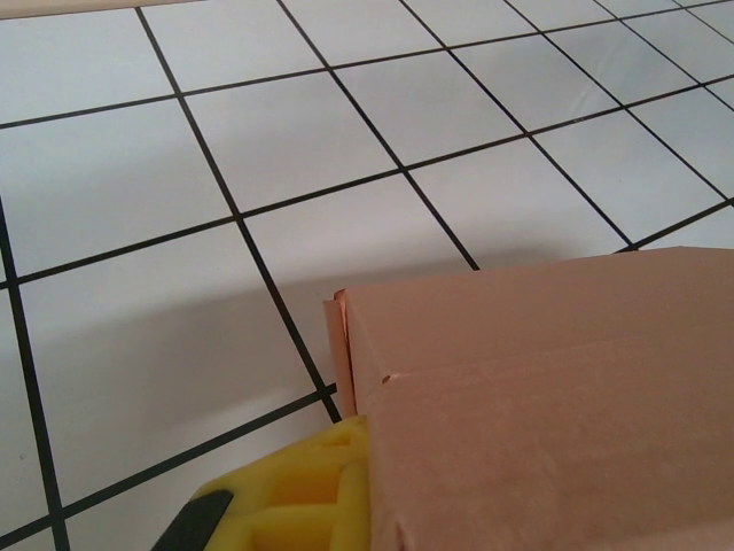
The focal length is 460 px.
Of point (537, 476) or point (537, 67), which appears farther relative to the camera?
point (537, 67)

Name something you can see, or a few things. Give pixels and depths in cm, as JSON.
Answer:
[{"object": "box", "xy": [552, 402], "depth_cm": 7.8}]

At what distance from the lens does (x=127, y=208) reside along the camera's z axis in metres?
0.221

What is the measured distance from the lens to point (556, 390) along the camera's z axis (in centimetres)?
8.1

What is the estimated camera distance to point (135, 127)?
25.0cm

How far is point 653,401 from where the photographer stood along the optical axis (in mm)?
75

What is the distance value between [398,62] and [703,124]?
9.45 inches

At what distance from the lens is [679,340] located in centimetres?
9.7

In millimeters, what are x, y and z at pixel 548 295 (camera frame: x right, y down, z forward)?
(55, 5, 136)

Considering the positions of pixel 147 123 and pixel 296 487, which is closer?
pixel 296 487

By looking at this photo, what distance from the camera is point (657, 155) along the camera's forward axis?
31.4 centimetres

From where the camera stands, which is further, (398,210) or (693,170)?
(693,170)

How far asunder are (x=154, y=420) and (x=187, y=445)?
0.017 meters

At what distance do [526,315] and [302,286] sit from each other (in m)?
0.118

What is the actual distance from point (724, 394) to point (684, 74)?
41.9 centimetres

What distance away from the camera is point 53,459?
16.0cm

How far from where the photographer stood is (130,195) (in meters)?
0.226

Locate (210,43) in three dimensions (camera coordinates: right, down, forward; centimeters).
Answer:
(-10.3, -15.7, 30.1)
